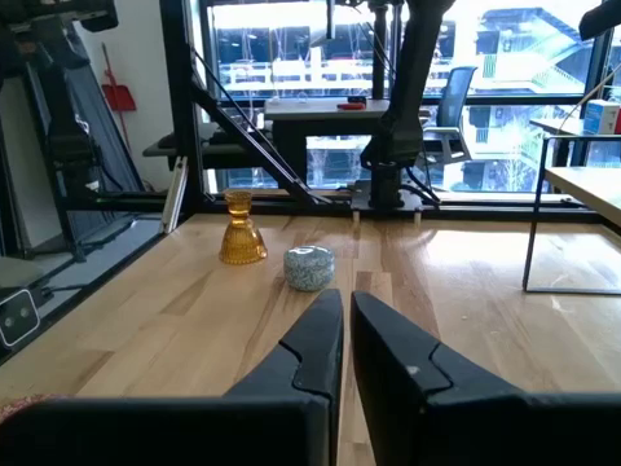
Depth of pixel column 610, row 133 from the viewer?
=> 218.1 centimetres
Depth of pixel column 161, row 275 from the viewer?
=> 55.6 centimetres
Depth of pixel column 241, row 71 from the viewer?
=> 346.4 centimetres
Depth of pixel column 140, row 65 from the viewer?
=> 347.9 centimetres
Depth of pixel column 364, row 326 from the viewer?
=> 8.7 centimetres
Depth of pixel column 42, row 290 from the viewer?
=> 45.4 centimetres
